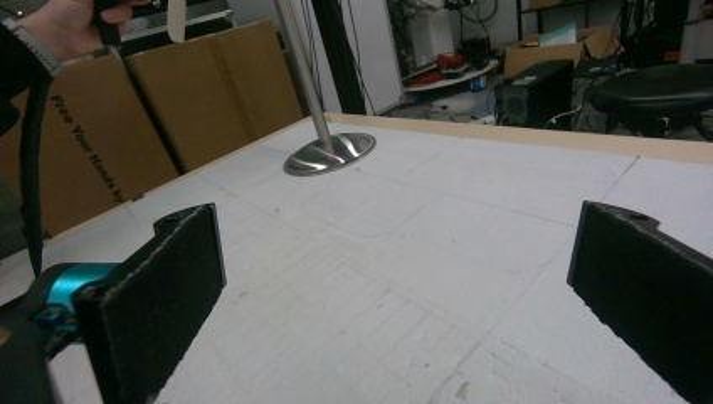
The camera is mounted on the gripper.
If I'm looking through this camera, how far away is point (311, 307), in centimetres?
It's about 28.0 cm away.
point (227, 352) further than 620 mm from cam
No
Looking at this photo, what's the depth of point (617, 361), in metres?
Its depth is about 0.186 m.
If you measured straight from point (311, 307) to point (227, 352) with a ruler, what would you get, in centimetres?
Estimated: 6.7 cm.
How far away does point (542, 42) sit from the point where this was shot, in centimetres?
I'd estimate 244.3 cm.
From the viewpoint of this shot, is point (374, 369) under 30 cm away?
Yes
